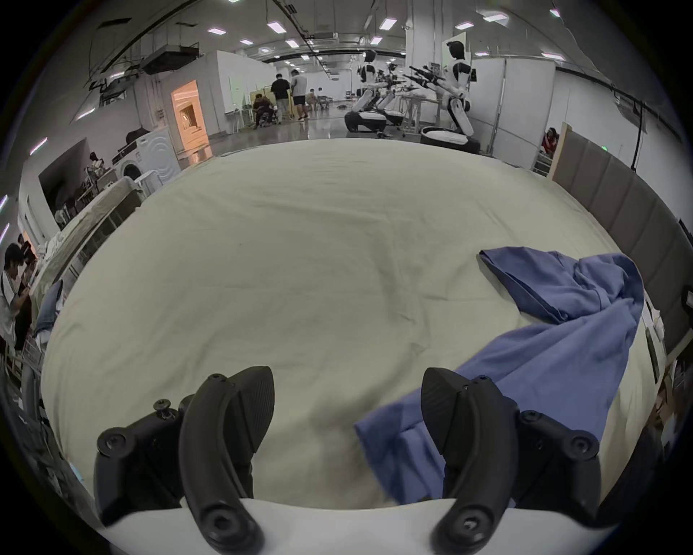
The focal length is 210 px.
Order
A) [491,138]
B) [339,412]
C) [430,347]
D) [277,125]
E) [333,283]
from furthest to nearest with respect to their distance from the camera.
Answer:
[277,125] > [491,138] > [333,283] > [430,347] > [339,412]

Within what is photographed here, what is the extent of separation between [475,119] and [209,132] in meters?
7.310

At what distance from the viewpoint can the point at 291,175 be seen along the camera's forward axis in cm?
42.6

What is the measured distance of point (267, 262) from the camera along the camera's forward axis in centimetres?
23.4

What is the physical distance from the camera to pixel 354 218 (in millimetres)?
291

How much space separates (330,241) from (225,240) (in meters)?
0.161

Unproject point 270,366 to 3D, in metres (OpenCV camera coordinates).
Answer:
(-0.063, 0.073, 0.152)

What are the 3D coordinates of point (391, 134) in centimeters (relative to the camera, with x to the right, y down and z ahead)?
(75.4, -240.5, 284.2)

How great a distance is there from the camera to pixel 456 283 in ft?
0.682

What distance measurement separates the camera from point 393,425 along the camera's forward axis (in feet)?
0.374

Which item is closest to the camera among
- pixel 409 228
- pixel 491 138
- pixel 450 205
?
pixel 409 228

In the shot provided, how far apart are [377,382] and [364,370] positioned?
0.55 inches

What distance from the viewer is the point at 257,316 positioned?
0.184m

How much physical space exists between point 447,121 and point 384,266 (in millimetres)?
5019

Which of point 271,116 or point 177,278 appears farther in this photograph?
point 271,116

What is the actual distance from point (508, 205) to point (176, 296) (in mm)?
637

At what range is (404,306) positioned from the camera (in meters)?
0.191

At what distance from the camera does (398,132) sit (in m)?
3.047

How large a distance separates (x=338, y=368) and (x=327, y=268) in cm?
11.0

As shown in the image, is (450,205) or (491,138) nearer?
(450,205)

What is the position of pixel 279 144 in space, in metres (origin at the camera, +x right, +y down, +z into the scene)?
(-0.274, -0.549, 0.698)

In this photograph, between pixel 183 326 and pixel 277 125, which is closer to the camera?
pixel 183 326

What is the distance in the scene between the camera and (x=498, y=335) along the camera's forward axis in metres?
0.163
